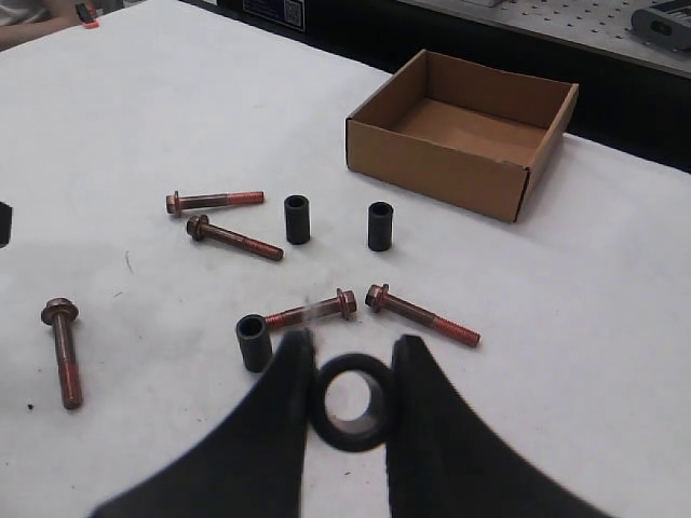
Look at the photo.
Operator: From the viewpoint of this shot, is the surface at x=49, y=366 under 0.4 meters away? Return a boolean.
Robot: true
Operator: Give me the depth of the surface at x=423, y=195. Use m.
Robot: about 0.42 meters
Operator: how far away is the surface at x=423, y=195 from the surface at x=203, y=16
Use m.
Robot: about 0.44 meters
